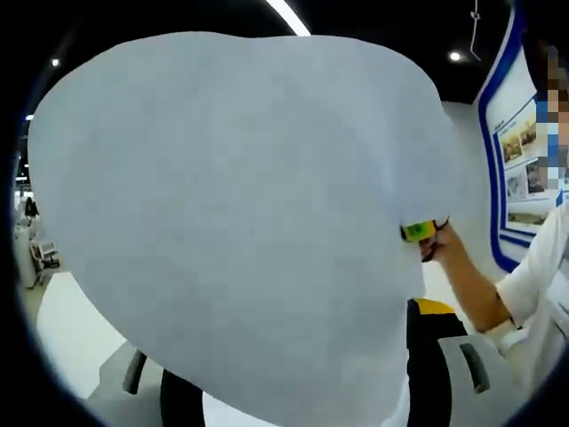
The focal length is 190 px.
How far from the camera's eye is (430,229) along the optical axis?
199mm
